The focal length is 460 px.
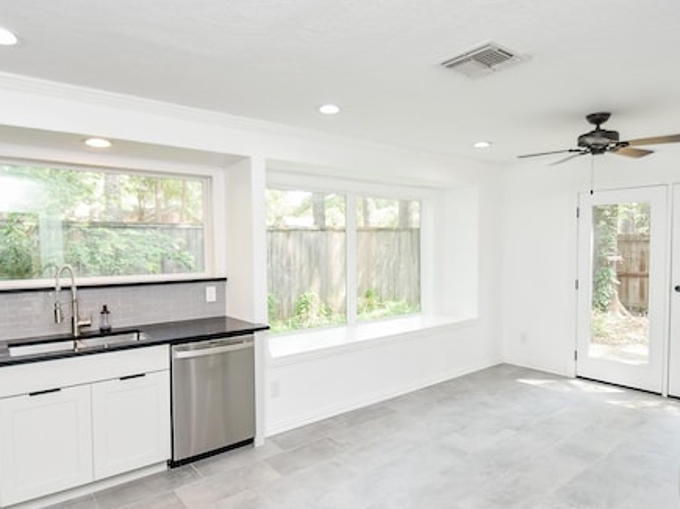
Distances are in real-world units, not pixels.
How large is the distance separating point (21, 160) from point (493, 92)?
3.05m

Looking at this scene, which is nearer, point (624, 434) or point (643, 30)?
point (643, 30)

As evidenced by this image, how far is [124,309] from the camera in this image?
3355 millimetres

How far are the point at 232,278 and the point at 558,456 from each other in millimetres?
2756

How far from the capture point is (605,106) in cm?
320

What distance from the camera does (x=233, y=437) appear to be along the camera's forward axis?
329 centimetres

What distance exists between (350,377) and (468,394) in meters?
1.25

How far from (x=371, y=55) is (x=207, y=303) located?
2364mm

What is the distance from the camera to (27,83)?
254 centimetres

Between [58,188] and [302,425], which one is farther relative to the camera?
[302,425]

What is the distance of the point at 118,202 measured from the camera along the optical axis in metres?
3.45

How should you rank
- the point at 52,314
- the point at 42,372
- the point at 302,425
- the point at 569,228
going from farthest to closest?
the point at 569,228 → the point at 302,425 → the point at 52,314 → the point at 42,372

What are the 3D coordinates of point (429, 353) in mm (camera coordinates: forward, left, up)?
(4904, -936, -1052)

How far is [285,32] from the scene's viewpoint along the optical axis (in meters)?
2.06

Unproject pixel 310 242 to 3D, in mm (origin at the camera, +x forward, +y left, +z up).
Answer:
(4573, 297, 112)

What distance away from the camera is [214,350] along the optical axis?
10.4 feet

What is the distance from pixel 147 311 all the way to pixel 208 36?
84.7 inches

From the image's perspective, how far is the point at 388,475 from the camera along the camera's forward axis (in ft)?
9.80

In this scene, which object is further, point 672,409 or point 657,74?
point 672,409

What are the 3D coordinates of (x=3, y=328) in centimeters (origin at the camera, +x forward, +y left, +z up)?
(289, 212, -47)

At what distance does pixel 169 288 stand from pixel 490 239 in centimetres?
369

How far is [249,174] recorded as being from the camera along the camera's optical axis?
11.5 feet

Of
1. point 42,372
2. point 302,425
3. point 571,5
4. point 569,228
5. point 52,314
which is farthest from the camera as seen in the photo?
point 569,228
